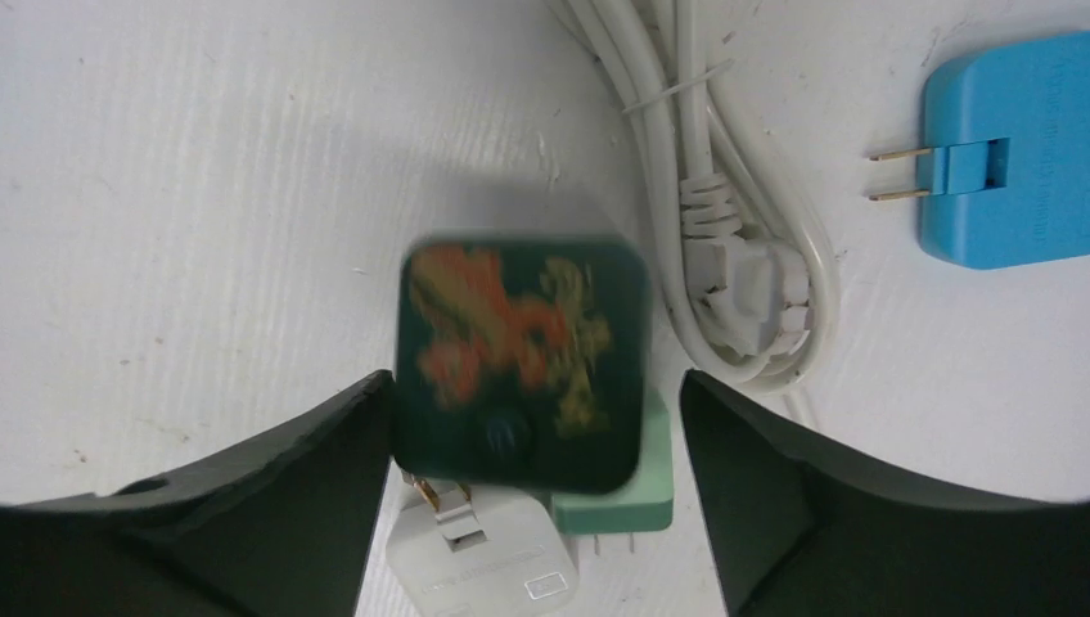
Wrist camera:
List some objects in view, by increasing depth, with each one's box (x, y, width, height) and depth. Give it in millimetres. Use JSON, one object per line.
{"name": "white power cable", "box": [550, 0, 289, 395], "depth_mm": 154}
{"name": "blue plug adapter", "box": [871, 32, 219, 237], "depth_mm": 161}
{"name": "green plug adapter", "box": [551, 389, 123, 146], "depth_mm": 182}
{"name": "white plug adapter", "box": [386, 487, 192, 130], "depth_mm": 202}

